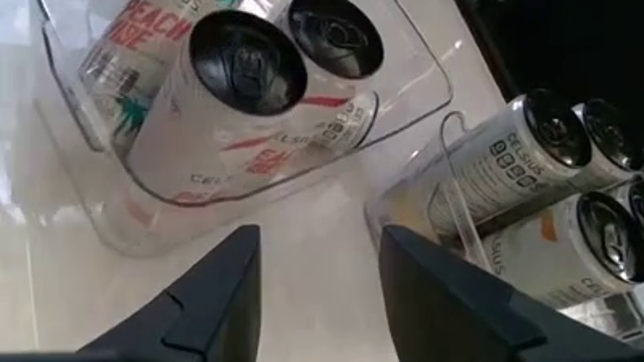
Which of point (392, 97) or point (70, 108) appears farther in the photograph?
point (392, 97)

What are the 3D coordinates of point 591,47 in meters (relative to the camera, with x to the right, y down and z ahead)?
(0.522, -0.262, 1.048)

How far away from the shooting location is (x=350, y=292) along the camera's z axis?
0.397m

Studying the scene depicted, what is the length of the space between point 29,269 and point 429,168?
26.5 centimetres

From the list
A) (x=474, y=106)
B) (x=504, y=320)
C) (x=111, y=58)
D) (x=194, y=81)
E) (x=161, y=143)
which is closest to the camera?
(x=504, y=320)

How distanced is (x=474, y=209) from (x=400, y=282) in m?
0.277

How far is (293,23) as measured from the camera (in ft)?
0.815

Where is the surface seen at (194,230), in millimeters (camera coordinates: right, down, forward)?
(-86, 33, 346)

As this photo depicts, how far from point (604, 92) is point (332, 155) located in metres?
0.819

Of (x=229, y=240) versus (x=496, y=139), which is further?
(x=496, y=139)

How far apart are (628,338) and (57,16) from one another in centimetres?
57.6

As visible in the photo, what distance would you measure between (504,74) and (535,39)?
0.580 m

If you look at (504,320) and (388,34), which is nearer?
(504,320)

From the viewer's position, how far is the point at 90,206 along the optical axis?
32.1 cm

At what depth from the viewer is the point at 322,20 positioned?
0.860 ft

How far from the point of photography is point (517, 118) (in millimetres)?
320

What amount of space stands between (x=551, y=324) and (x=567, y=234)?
0.830ft

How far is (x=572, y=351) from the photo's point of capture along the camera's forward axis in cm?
6.1

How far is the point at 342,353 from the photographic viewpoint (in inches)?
14.60

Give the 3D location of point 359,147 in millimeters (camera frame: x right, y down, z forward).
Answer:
(33, -31, 469)

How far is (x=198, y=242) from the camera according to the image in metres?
0.350

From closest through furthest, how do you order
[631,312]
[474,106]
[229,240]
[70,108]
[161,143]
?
[229,240] < [161,143] < [70,108] < [631,312] < [474,106]

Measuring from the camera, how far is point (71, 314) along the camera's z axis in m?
0.288
